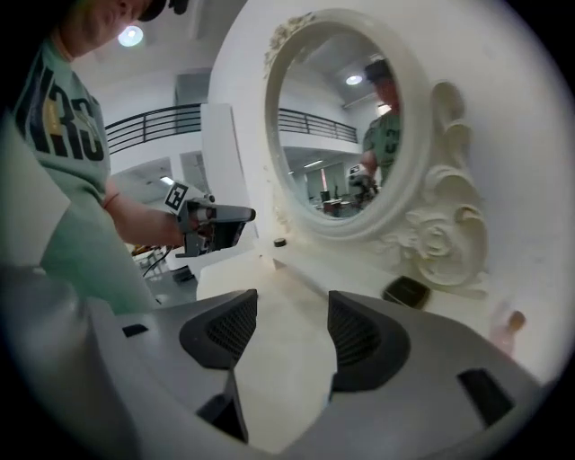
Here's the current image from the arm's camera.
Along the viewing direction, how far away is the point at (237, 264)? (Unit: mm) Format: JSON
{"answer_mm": 621}
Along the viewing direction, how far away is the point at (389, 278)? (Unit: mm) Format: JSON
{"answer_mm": 230}
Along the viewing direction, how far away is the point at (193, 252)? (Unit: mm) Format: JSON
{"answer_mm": 238}
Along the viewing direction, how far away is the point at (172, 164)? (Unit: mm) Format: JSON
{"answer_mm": 2212}
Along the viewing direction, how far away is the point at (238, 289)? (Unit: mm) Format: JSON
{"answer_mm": 440}
